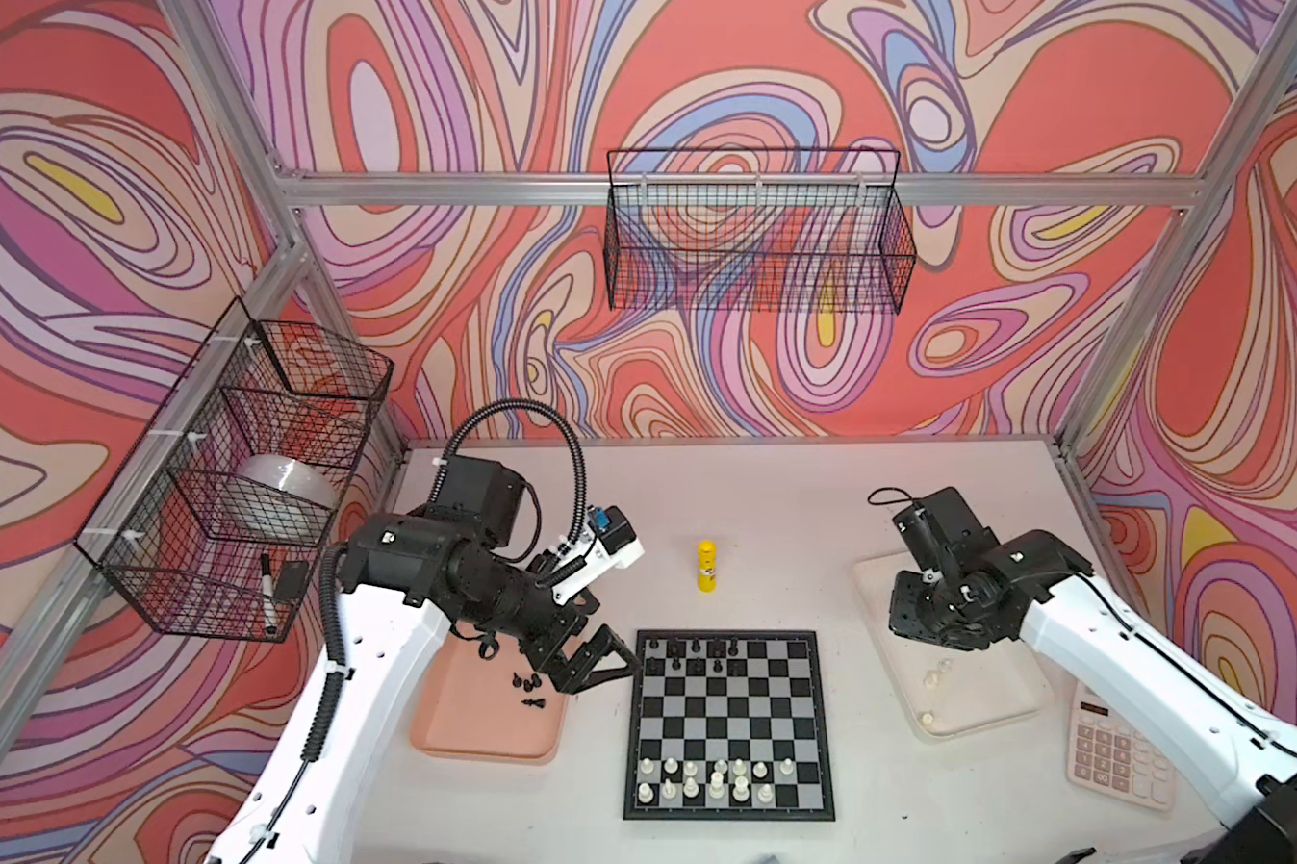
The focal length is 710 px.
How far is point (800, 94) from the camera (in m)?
0.875
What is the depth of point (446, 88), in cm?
84.6
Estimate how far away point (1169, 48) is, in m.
0.828
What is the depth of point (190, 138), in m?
0.782
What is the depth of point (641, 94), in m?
0.859
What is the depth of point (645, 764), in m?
0.847
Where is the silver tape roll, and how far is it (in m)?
(290, 476), 0.749 m
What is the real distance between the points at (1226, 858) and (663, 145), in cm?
90.6
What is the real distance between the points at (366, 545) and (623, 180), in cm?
62.5
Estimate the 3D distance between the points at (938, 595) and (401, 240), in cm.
84.9
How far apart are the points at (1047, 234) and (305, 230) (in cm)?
103.0
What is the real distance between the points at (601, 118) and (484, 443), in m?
0.599
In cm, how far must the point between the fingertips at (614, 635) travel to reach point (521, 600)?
13.7
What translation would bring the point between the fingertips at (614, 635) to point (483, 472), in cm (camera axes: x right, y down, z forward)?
-8.7, -15.4, -13.7
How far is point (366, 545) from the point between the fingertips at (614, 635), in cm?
27.8
